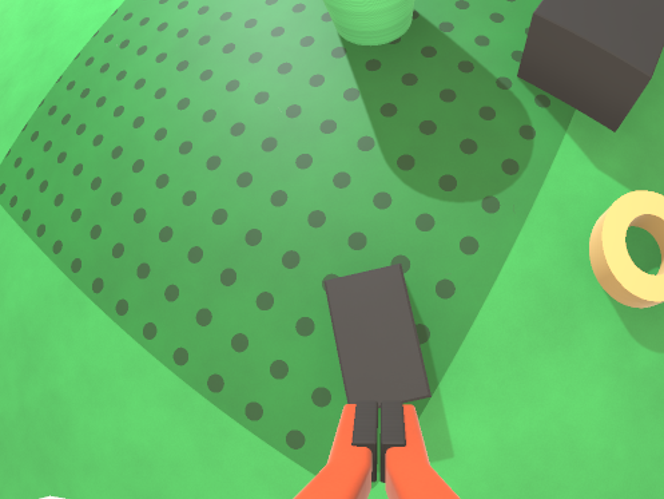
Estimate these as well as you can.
Determine whether pixel (341, 158) is positioned farther from the camera than pixel (306, 406).
(A) No
(B) Yes
B
How far would I have to move to get from the box at pixel (604, 26) to pixel (15, 169) in a straight line?
(A) 42 cm
(B) 79 cm
(C) 148 cm
(D) 22 cm
A
If I'm looking through this camera, how far away is the block at pixel (377, 336)?
(A) 10 cm
(B) 5 cm
(C) 19 cm
C
Give me the range from the camera to pixel (377, 222).
(A) 9 cm
(B) 5 cm
(C) 14 cm
(D) 23 cm
D
Which one is more in the foreground, the box at pixel (604, 26) or pixel (15, 169)?
(A) the box at pixel (604, 26)
(B) pixel (15, 169)
A
Pixel (126, 323) vs pixel (139, 16): is the first one farther from the camera?
(A) No
(B) Yes
A
